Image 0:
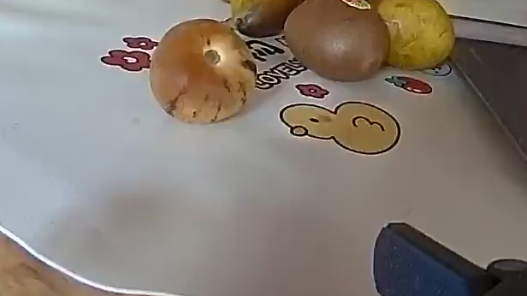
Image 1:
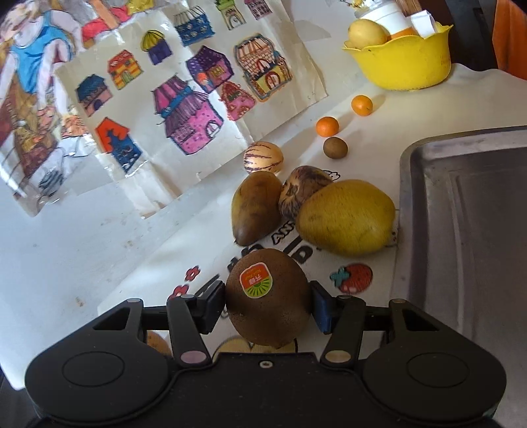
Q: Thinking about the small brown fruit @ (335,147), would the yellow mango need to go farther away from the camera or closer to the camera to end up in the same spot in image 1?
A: farther
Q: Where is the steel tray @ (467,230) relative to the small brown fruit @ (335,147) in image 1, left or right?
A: right
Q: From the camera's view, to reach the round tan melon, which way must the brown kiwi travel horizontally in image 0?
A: left
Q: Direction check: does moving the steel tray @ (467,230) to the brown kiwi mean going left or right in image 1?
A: left
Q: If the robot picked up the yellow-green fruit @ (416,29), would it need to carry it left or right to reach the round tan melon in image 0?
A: left
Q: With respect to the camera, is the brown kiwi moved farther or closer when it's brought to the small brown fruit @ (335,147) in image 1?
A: farther
